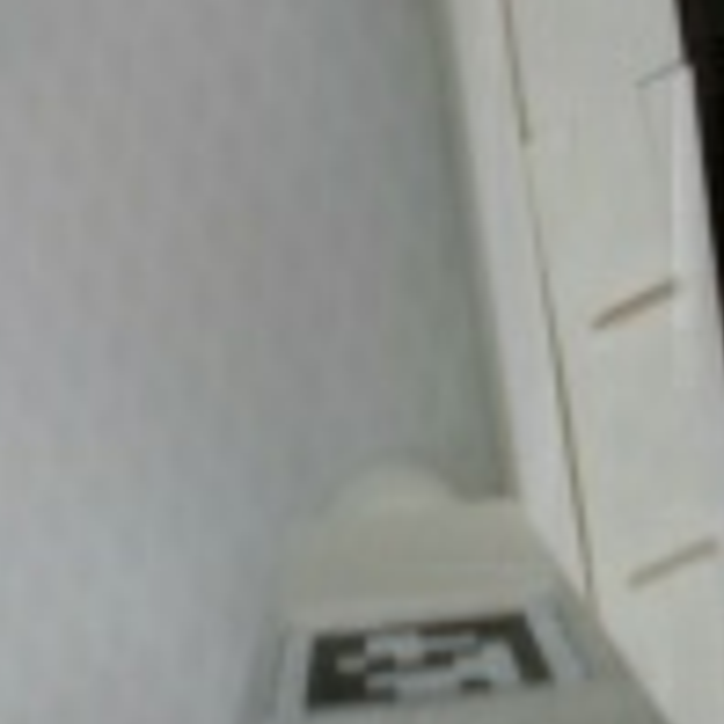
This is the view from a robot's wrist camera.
range to the surface at (552, 223):
6 inches
lens-to-surface at (457, 427) distance:
7 inches
distance from the surface at (47, 391) to the surface at (215, 332):
1 inch
depth to the surface at (157, 149):
7 inches
viewer distance to the surface at (40, 398):
7 inches
